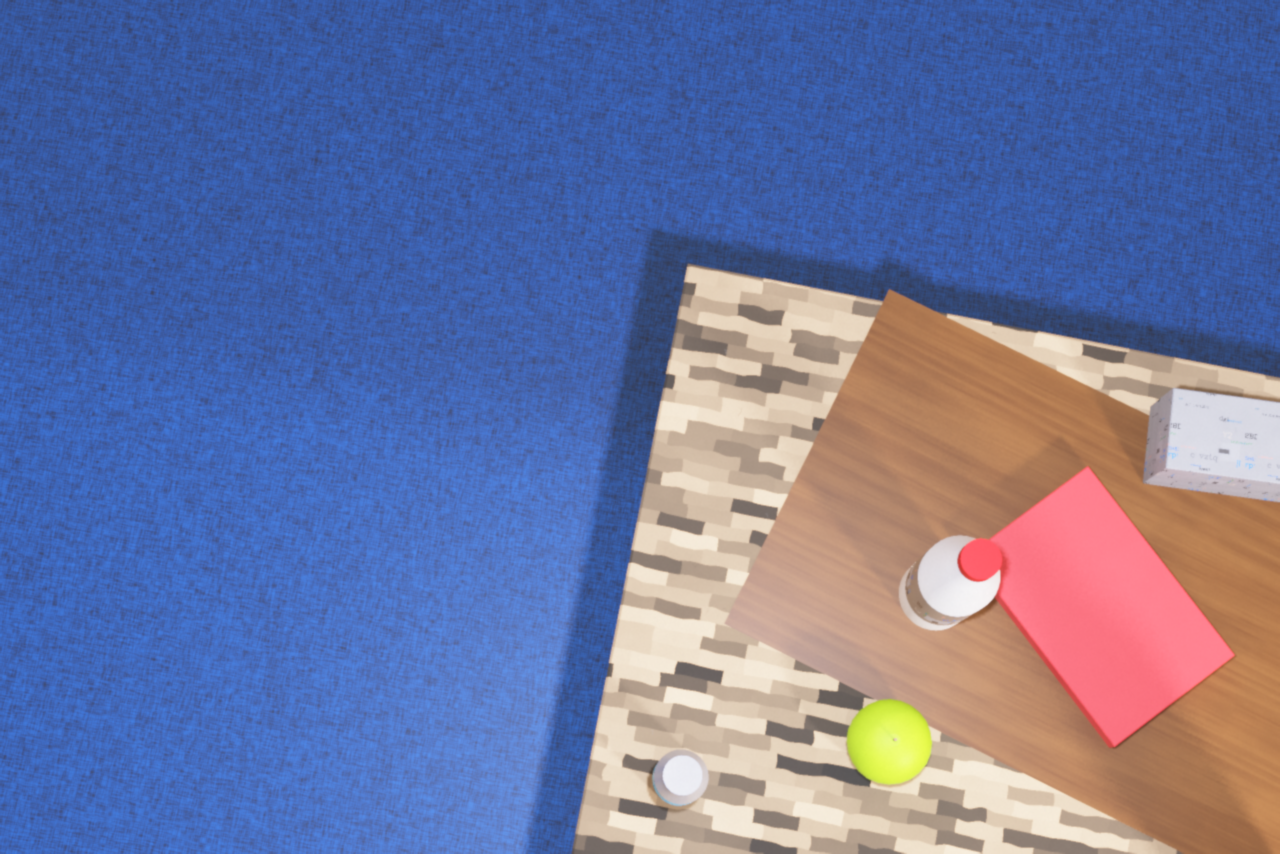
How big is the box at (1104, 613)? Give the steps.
True span ~ 19.3 cm
Endpoints: (1027, 511), (1172, 702)
Span in the image = sqrt((1172 - 1027)**2 + (702 - 511)**2) = 240 px
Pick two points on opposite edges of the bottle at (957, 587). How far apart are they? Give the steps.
True span ~ 5.8 cm
Endpoints: (926, 552), (977, 610)
Span in the image = sqrt((977 - 926)**2 + (610 - 552)**2) = 77 px
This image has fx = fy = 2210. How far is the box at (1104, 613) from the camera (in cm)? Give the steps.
Distance from the camera = focal length * true span / span in the image = 2210 * 19.3 / 240 = 177.7 cm
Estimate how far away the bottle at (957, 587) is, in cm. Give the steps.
Distance from the camera = focal length * true span / span in the image = 2210 * 5.8 / 77 = 166.5 cm
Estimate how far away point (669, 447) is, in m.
1.850
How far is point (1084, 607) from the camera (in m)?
1.808
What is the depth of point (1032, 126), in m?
2.582
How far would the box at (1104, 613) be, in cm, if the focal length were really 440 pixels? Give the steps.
Distance from the camera = focal length * true span / span in the image = 440 * 19.3 / 240 = 35.4 cm
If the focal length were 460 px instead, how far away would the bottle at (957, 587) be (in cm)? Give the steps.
Distance from the camera = focal length * true span / span in the image = 460 * 5.8 / 77 = 34.6 cm
